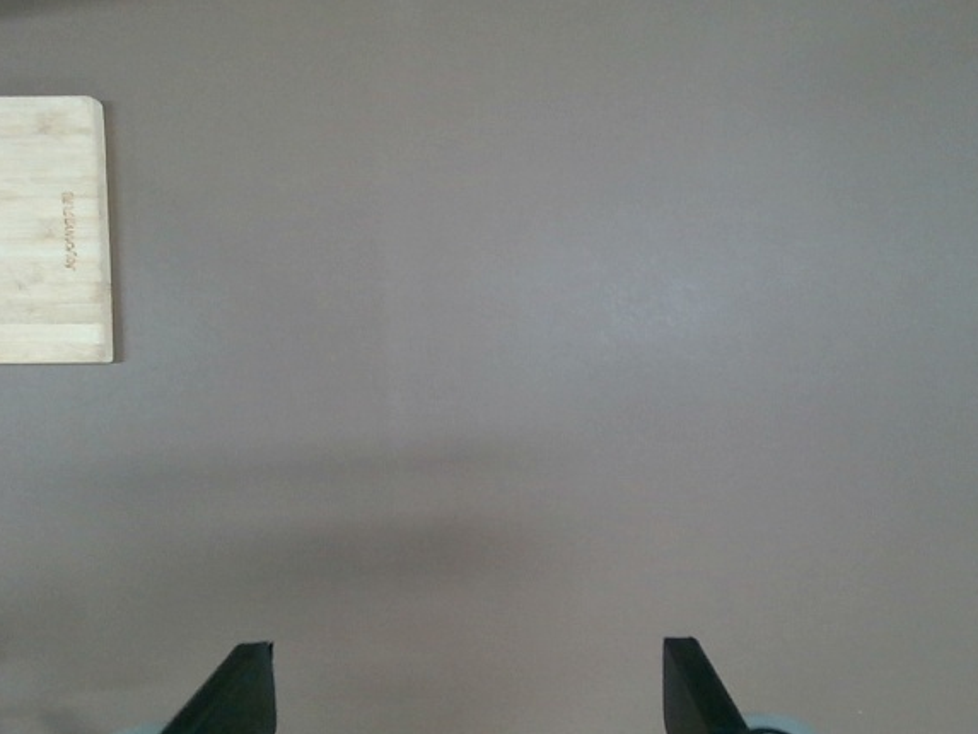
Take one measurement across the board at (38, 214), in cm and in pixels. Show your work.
True span ≈ 23.9 cm
Opposite edges: (38, 98), (38, 362)
Apparent span = 362 − 98 = 264 px
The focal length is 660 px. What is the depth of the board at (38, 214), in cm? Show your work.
Depth = focal length × true span / apparent span = 660 × 23.9 / 264 = 59.7 cm
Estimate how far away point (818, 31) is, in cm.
58.2
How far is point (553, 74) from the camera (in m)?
0.591
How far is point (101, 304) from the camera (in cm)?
60.3
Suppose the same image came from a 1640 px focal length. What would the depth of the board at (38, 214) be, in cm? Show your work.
Depth = focal length × true span / apparent span = 1640 × 23.9 / 264 = 148.5 cm
